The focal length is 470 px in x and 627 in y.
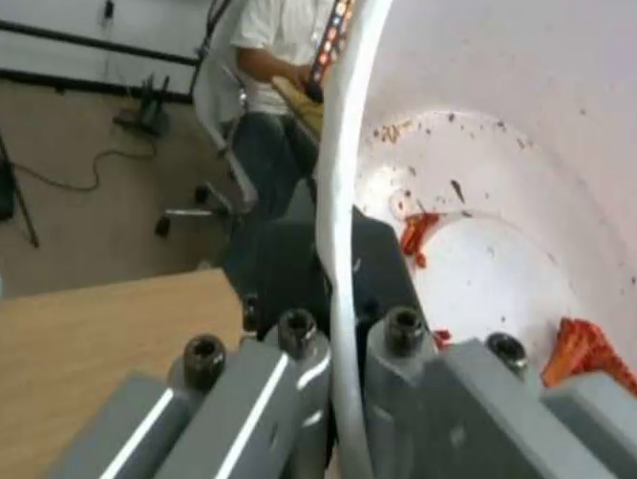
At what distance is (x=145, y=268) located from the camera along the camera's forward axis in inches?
79.18

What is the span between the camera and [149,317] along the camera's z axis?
63.5 centimetres

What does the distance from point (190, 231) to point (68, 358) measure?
1.85m

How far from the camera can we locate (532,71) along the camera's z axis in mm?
237

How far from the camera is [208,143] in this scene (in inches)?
119.91

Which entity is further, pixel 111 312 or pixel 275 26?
pixel 275 26

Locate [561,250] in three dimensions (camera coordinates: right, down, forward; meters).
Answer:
(0.124, 0.004, 0.251)

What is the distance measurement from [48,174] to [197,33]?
1313 mm

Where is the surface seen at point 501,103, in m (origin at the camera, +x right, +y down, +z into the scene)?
(0.093, -0.052, 0.244)

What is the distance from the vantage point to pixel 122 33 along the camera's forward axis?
2.75m

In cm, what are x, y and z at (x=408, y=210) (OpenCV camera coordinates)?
(4.2, -1.1, 22.9)

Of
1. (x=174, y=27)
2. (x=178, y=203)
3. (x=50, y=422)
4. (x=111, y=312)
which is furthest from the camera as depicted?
(x=174, y=27)

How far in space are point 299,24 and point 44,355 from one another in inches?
61.75

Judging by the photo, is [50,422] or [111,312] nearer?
[50,422]

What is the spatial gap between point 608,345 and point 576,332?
1.7 cm

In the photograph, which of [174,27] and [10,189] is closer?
[10,189]

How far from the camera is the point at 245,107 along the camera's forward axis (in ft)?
6.02

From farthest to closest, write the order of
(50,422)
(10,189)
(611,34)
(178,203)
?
(178,203) → (10,189) → (50,422) → (611,34)

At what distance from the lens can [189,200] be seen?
252.3 centimetres

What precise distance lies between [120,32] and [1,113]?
79.0cm

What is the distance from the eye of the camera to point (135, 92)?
293.0 centimetres

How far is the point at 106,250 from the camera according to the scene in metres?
1.97

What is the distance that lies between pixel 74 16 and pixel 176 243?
124.6 cm
